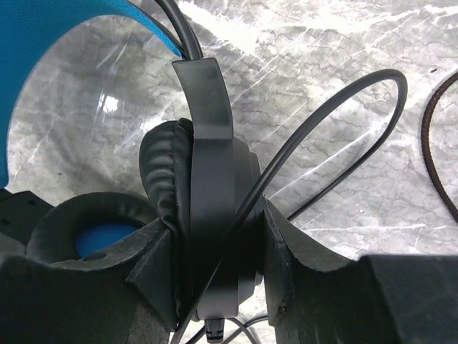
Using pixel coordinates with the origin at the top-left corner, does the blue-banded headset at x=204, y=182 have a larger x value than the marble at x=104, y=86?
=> yes
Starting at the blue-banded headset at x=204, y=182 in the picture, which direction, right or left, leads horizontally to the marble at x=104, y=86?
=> left
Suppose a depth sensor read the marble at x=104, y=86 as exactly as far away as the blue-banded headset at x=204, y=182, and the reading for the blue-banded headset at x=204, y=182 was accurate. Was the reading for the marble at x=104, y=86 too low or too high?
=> too low
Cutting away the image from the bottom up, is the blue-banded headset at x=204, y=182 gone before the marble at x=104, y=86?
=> yes
